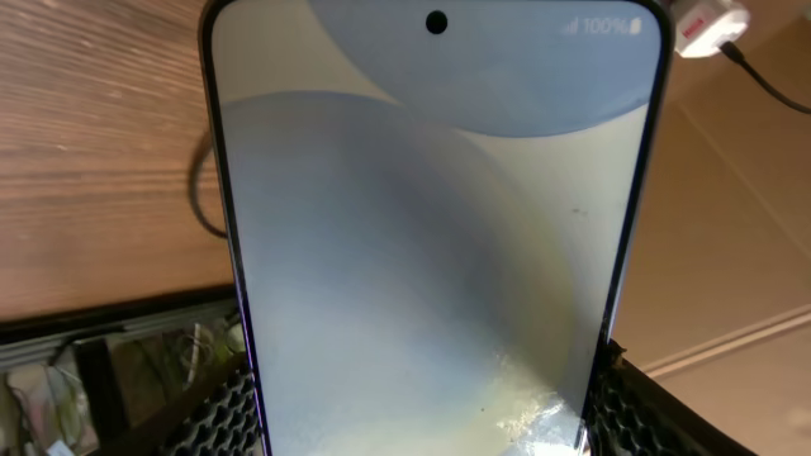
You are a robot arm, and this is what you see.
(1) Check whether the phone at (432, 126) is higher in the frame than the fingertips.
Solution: Yes
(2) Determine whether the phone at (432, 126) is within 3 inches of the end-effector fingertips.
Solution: Yes
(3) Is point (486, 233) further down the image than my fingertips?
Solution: No
